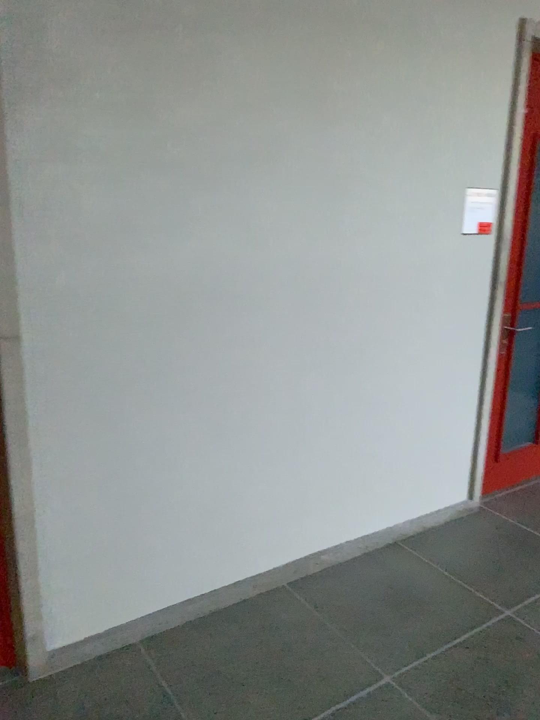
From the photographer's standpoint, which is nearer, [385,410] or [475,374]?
[385,410]

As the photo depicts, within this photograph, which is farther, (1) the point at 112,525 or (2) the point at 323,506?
(2) the point at 323,506

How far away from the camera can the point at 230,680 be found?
2070mm

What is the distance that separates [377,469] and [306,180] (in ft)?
4.63

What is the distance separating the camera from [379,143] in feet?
8.09

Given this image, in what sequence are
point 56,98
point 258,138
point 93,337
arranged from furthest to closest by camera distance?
point 258,138
point 93,337
point 56,98

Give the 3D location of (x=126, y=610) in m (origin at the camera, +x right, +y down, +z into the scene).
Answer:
(-0.54, 0.97, 2.25)

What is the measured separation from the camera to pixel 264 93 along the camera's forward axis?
213 centimetres

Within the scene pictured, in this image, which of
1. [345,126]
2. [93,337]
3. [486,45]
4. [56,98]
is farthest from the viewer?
[486,45]

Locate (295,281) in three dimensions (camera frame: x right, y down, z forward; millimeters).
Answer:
(105, -283, 2383)

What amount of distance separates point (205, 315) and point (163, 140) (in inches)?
24.2

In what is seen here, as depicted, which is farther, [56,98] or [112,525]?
[112,525]

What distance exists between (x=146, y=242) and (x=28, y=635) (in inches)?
55.3

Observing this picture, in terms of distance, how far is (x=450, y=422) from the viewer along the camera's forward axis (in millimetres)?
3117

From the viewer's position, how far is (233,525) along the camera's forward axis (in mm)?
2473

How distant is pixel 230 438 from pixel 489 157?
1827 millimetres

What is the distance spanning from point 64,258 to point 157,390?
57 cm

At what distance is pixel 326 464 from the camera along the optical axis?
8.81 ft

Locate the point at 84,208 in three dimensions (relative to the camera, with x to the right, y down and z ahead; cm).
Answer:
(-57, -45, 186)

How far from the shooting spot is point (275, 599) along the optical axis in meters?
2.51

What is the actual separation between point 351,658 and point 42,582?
1.14m

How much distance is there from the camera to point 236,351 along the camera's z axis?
2299 millimetres

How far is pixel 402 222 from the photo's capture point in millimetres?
2635
